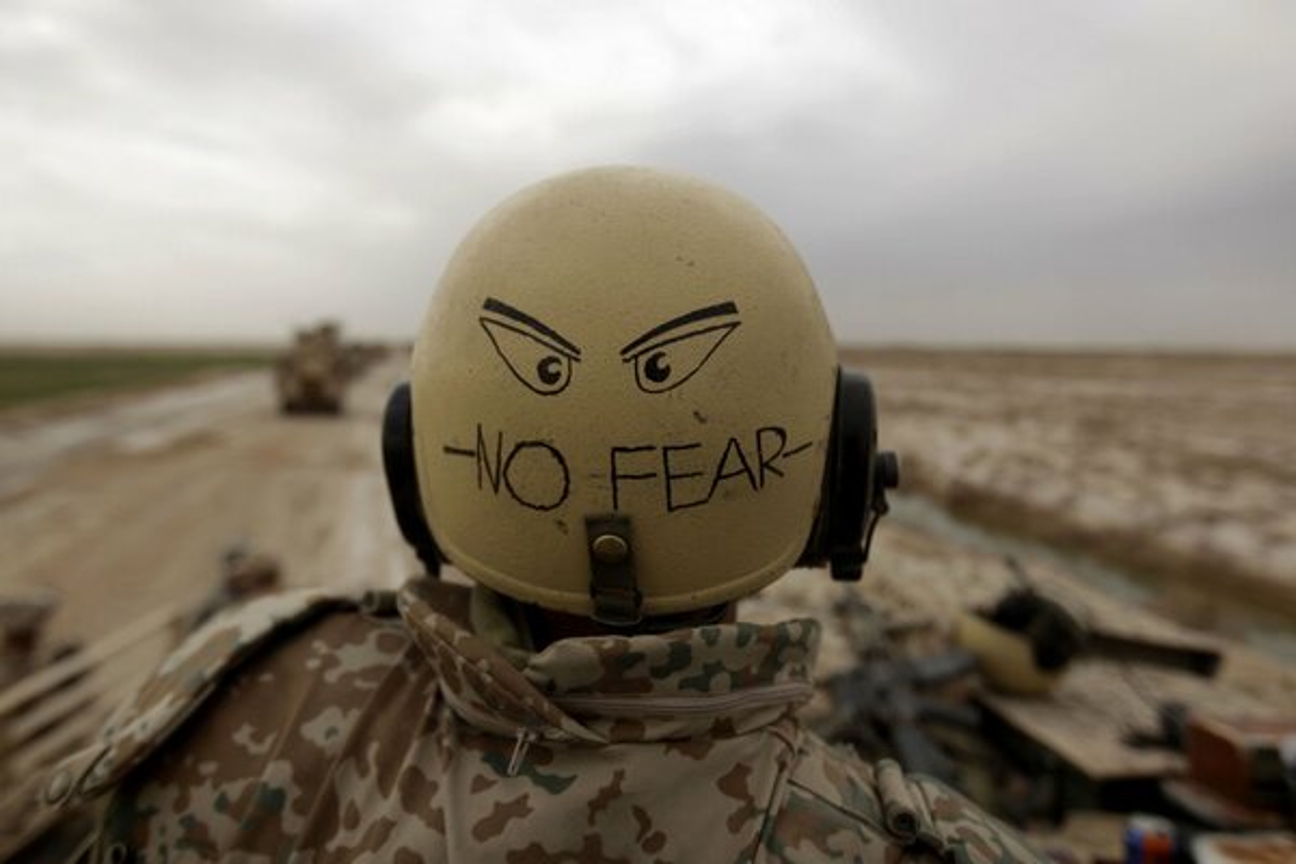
how far is it the ear cup at pixel [852, 482] to the camouflage jacket collar at pixel [623, 681]
[millimeters] Return JSON.
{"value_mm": 208}
How long would a straight line from the helmet at pixel [618, 398] to the helmet strap buckle at pixel [612, 571] be (millimeters)? Return JSON.
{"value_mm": 99}
At what distance from the camera does the helmet strap buckle at pixel [612, 571] appear (millimeters)? Return JSON.
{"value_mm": 549}
